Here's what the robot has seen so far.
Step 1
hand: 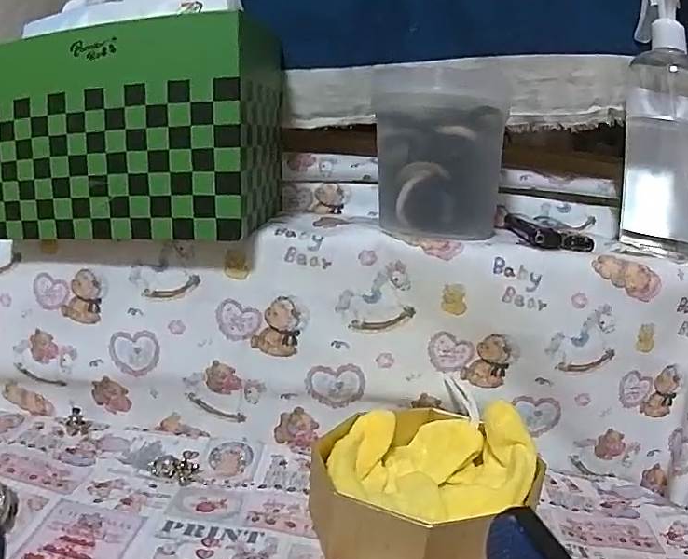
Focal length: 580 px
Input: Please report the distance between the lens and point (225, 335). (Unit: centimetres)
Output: 35.0 cm
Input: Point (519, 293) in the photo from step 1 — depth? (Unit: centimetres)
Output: 32.9 cm
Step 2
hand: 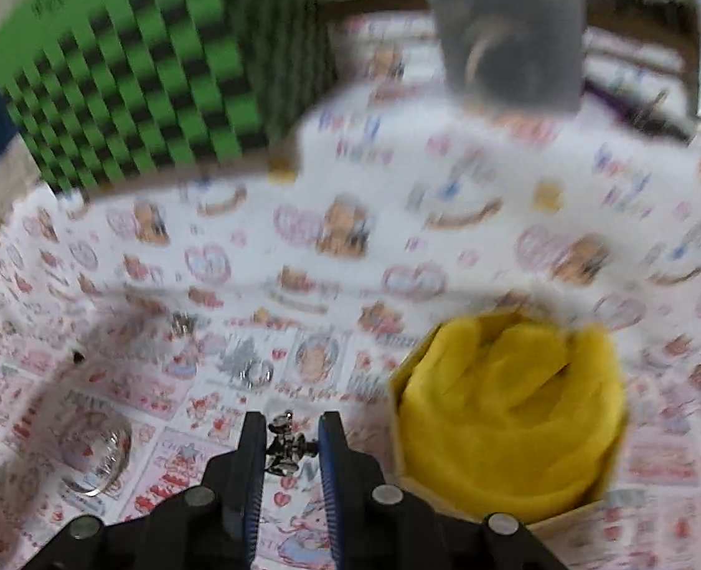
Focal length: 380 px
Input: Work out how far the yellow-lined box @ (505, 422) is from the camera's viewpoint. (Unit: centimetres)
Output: 17.1 cm
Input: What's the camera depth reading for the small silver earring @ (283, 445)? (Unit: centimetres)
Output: 11.6 cm
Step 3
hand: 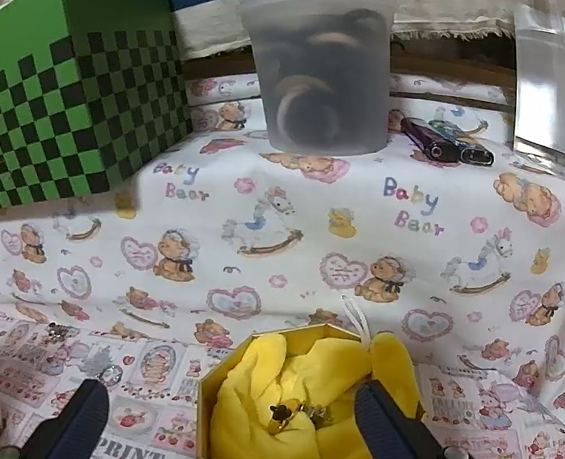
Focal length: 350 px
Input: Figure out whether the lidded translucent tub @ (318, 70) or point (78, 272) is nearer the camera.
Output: The lidded translucent tub @ (318, 70)
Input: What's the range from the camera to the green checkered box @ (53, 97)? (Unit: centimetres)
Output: 14.9 cm
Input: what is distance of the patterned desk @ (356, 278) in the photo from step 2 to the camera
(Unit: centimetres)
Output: 22.2 cm
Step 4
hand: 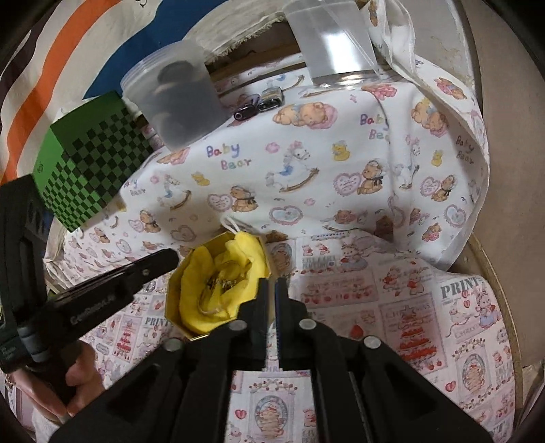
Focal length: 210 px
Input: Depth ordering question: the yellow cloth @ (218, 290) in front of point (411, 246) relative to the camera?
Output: Yep
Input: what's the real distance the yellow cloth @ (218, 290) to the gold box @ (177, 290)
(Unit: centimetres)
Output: 5.4 cm
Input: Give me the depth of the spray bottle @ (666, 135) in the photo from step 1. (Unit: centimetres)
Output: 35.7 cm
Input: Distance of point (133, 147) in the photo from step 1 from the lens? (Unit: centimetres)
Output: 30.6 cm
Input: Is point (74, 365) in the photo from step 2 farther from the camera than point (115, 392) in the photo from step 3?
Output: Yep
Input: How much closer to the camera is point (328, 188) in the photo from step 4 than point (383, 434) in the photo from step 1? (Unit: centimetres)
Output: 13.9 cm
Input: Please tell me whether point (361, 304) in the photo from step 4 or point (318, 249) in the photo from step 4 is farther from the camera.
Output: Point (318, 249) in the photo from step 4
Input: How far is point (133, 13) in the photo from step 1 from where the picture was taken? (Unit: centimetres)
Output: 32.1 cm
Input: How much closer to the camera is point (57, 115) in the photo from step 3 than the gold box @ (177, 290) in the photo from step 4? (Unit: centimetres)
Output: 5.9 cm
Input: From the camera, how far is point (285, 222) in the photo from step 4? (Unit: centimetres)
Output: 22.8 cm
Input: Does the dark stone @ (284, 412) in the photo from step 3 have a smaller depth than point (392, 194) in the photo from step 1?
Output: Yep
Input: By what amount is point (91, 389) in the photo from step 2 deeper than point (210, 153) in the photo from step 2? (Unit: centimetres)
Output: 7.7 cm
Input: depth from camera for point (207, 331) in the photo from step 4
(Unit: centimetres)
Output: 16.2 cm
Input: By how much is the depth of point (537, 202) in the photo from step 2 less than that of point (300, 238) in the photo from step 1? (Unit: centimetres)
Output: 17.4 cm
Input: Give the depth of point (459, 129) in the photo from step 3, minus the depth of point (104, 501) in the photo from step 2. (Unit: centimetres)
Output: 5.8 cm
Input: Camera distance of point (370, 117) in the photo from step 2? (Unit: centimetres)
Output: 16.9 cm
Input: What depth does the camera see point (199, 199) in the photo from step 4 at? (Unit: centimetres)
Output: 21.5 cm
